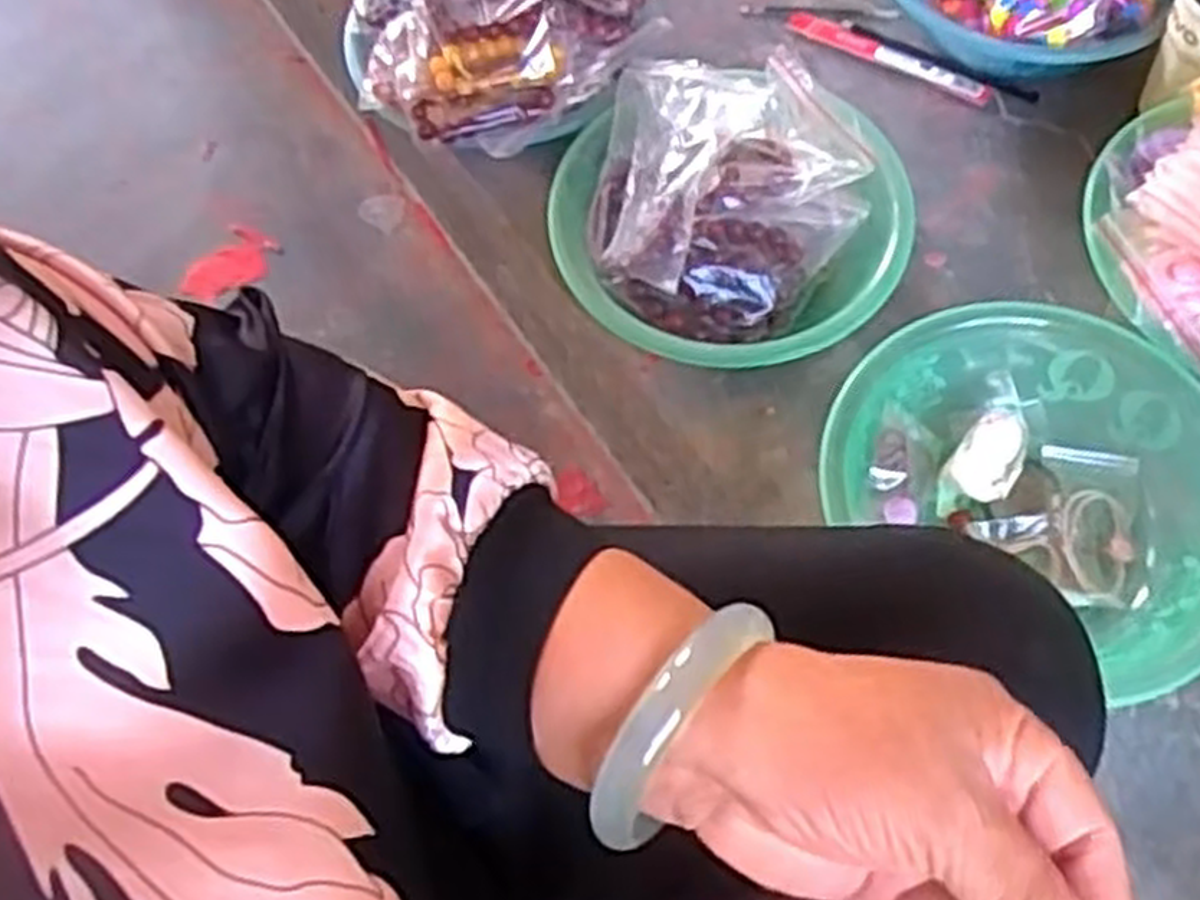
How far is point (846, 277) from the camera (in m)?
0.716
